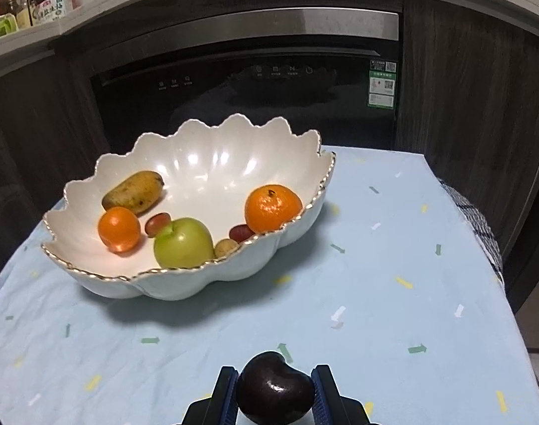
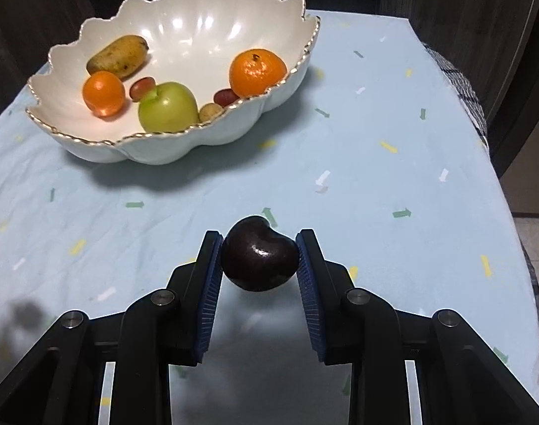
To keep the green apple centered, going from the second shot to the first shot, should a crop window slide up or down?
down
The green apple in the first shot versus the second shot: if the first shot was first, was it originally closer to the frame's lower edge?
yes
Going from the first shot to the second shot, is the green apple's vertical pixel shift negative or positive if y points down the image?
negative
